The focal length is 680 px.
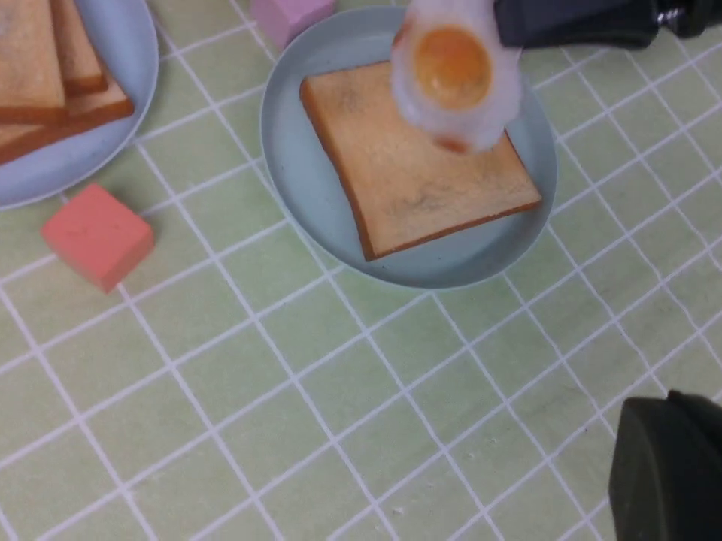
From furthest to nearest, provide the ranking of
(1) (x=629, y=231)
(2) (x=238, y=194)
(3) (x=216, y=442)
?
(1) (x=629, y=231) > (2) (x=238, y=194) > (3) (x=216, y=442)

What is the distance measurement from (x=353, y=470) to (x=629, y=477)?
10.69 inches

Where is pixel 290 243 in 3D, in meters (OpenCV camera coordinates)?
(-0.040, -0.016, 0.391)

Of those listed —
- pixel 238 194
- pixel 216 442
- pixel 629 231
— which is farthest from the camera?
pixel 629 231

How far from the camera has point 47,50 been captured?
353 mm

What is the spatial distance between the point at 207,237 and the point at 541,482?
234 millimetres

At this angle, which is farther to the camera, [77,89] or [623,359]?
[623,359]

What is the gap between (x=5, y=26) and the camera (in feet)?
1.153

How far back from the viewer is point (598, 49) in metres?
0.494

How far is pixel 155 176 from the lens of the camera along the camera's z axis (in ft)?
1.266

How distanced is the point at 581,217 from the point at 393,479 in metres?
0.212

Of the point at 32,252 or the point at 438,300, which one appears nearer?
the point at 32,252

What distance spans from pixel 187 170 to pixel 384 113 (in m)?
0.118

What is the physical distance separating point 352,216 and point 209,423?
142 mm

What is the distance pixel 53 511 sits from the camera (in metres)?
0.324

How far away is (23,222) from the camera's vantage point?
0.361m

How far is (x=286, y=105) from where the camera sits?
412 mm

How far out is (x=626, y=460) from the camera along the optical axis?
0.346 feet

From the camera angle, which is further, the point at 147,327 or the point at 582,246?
the point at 582,246

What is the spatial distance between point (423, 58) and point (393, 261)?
12.0 cm

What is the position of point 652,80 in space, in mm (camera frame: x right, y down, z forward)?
(216, -141, 497)

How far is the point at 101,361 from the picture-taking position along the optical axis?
34.9 cm

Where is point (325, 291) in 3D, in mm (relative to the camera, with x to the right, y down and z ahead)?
(-20, 12, 387)
